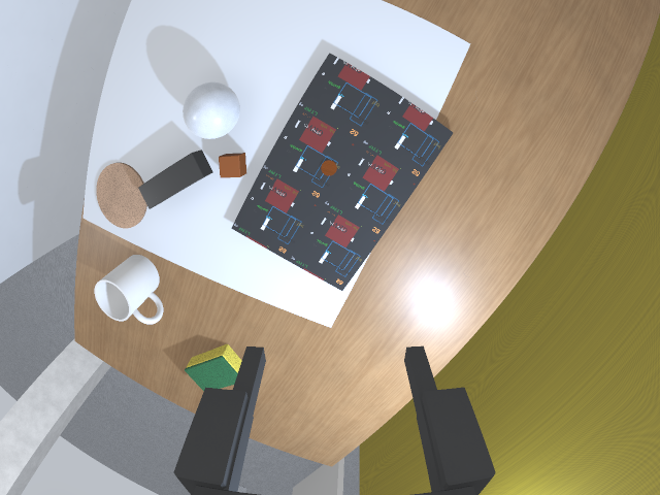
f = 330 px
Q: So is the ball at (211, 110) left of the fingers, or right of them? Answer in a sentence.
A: Measured against the claw, the ball at (211, 110) lies left.
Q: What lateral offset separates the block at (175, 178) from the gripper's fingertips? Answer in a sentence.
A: Lining my fingers up with the block at (175, 178) takes a sideways move of 19.7 centimetres left.
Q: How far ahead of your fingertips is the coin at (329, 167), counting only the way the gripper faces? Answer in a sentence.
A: Depth-wise, along the approach, the coin at (329, 167) lies in front of the fingers by 24.9 centimetres.
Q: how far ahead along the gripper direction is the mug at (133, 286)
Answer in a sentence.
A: For the fingertips to be even with the mug at (133, 286), the arm must advance 20.9 centimetres.
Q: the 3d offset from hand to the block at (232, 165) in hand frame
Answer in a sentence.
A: Your fingertips get to the block at (232, 165) if you move the hand 12.0 centimetres left, 5.8 centimetres up and 24.2 centimetres forward.
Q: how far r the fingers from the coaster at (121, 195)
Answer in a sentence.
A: The distance separating the coaster at (121, 195) from the fingertips is 41.6 centimetres.
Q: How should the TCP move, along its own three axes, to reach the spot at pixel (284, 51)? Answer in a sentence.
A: The end effector reaches the spot at pixel (284, 51) with its fingertips after moving 6.0 centimetres left, 19.3 centimetres up and 26.9 centimetres forward.
